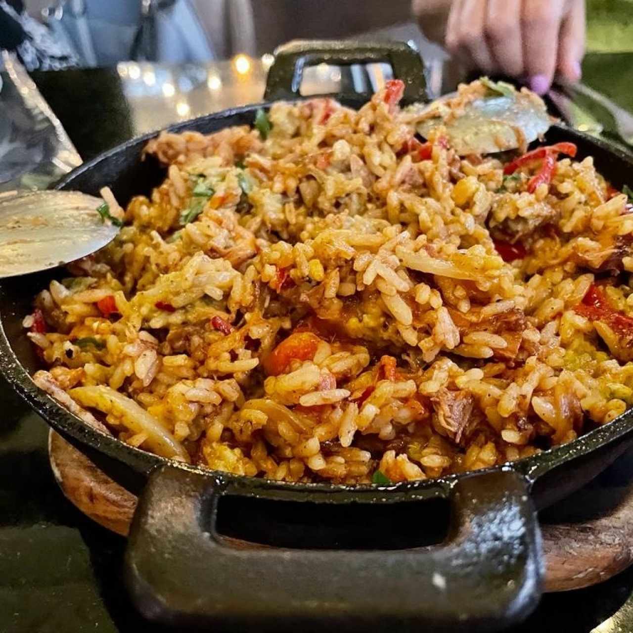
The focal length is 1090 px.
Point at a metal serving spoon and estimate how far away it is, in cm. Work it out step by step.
Location: (486, 121)
Edge pixels: (417, 124), (550, 118)
Size in the image = sqrt((550 - 417)^2 + (124 - 118)^2) = 133 px
Actual size: about 5.8 cm
Distance = focal length * actual size / size in the image = 1090 * 5.8 / 133 = 47.5 cm
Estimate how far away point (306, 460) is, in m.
0.366
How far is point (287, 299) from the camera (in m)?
0.396
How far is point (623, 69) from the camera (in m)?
0.675
